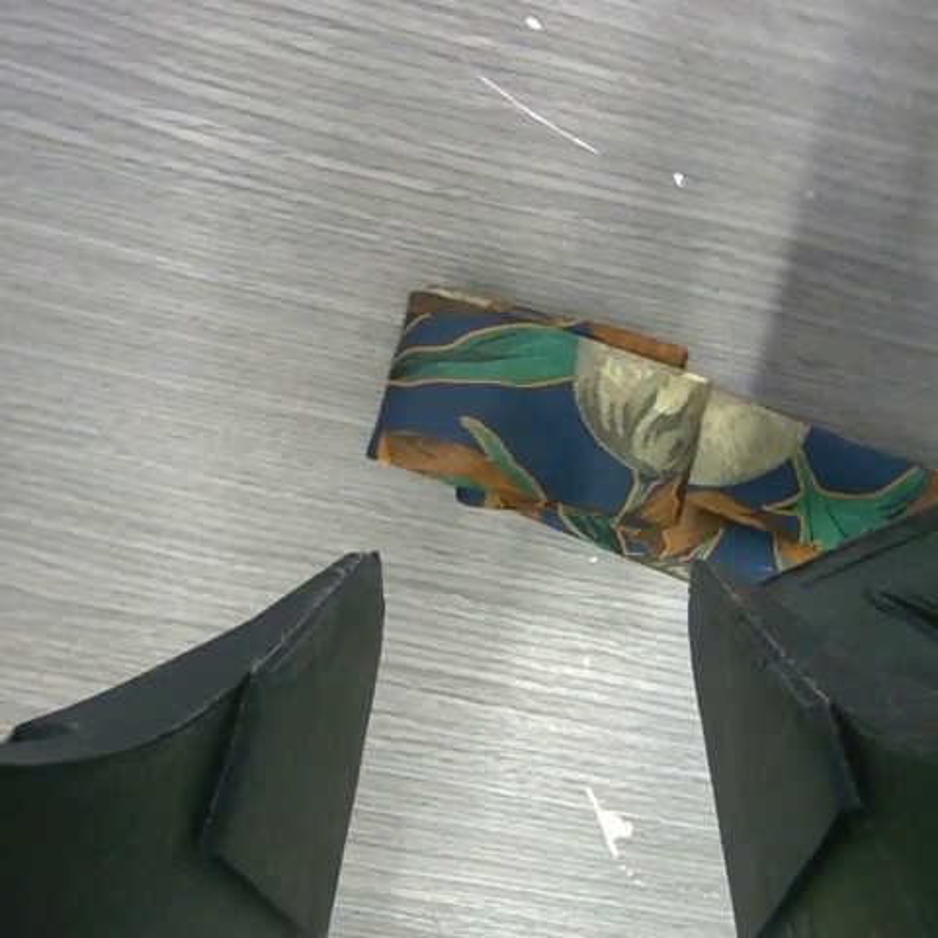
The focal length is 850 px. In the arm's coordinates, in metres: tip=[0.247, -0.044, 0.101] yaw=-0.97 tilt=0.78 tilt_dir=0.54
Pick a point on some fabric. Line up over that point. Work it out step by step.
Fabric: pixel (550, 411)
Spot straight below the gripper: (521, 522)
Error right in the image ≈ 0.006 m
Error up in the image ≈ 0.028 m
Image right, in the arm's axes = (cos(yaw), sin(yaw)) = (cos(-0.97), sin(-0.97)) = (0.565, -0.825)
Image up, in the arm's axes = (-sin(yaw), cos(yaw)) = (0.825, 0.565)
Move = error right × image right + error up × image up = 0.006 × (0.565, -0.825) + 0.028 × (0.825, 0.565) = (0.026, 0.011) m
New position = tip + move = (0.247, -0.044) + (0.026, 0.011) = (0.273, -0.033) m
Length of the move = √(0.026² + 0.011²) = 0.028 m
Already lined up (within 0.02 m)? 0.028 ≥ 0.02, so no
